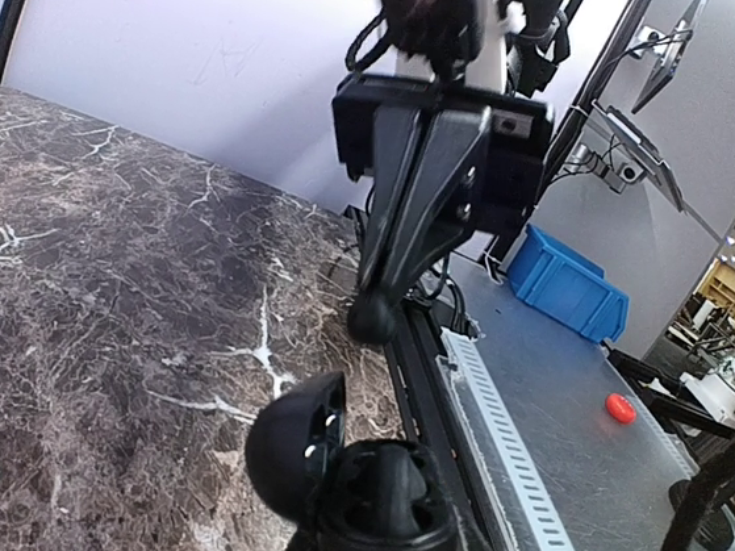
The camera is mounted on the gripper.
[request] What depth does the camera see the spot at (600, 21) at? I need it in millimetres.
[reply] 670 millimetres
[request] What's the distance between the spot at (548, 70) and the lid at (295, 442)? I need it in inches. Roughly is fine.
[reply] 12 inches
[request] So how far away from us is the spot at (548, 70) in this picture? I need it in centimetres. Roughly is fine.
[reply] 28 centimetres
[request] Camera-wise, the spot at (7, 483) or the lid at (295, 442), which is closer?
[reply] the lid at (295, 442)
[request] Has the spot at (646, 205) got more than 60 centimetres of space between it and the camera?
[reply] yes
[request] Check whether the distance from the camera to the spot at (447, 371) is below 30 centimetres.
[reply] no
